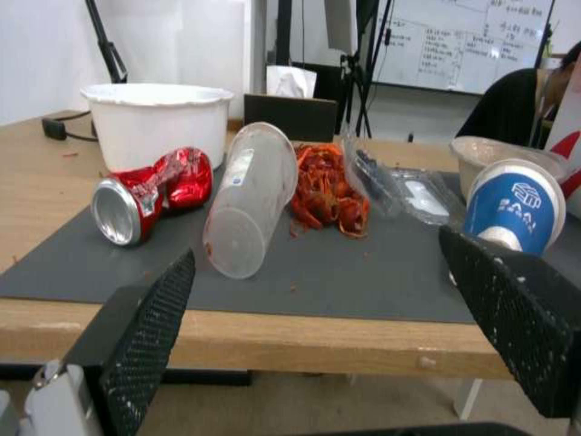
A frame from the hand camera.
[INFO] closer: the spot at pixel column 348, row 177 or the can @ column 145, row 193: the can @ column 145, row 193
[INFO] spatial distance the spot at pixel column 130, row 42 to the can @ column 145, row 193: 61.6 centimetres
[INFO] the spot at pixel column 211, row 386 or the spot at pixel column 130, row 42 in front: the spot at pixel column 130, row 42
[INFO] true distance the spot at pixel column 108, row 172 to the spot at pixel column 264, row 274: 34.0 centimetres
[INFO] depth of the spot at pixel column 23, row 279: 25.4 centimetres
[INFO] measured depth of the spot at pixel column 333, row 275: 29.6 centimetres
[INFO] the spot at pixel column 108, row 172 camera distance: 47.2 centimetres
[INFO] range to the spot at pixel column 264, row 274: 28.9 centimetres
